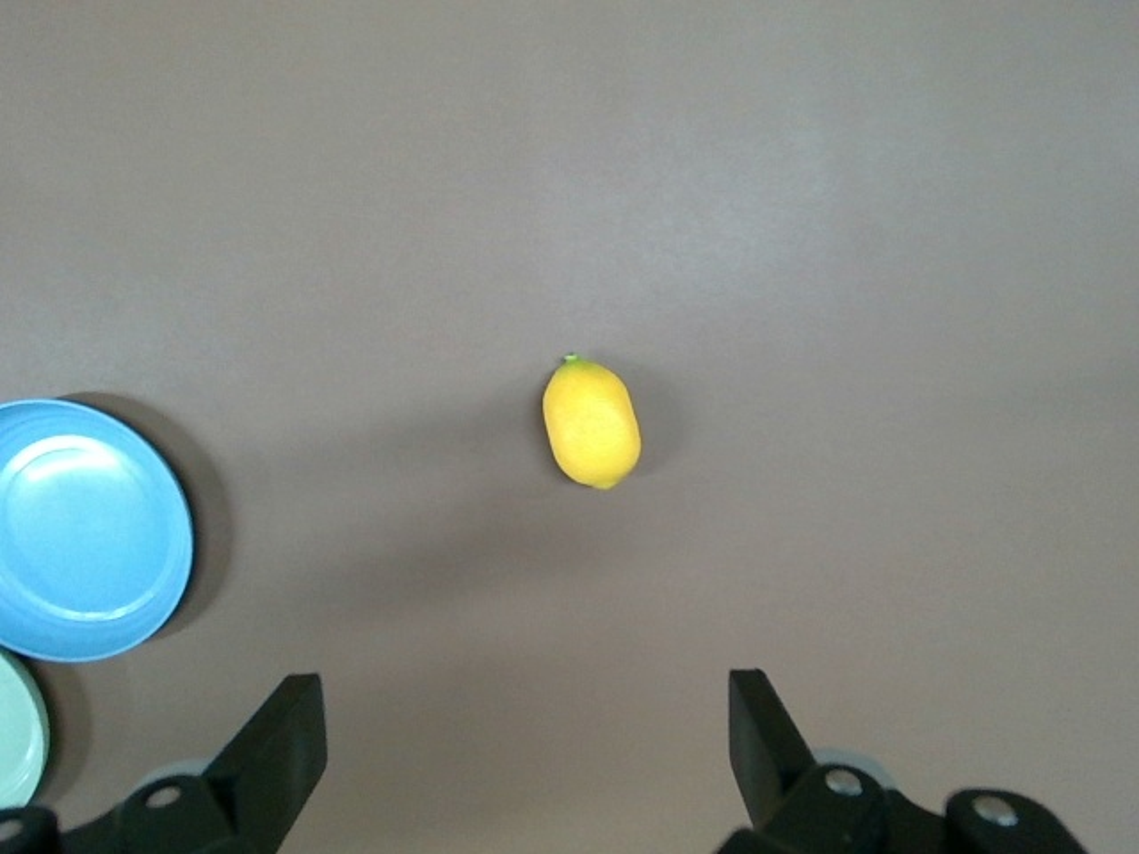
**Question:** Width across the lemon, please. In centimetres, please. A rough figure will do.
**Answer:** 6 centimeters

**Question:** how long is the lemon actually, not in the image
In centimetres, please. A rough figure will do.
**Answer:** 9 centimeters

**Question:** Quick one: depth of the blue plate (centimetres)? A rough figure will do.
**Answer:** 51 centimeters

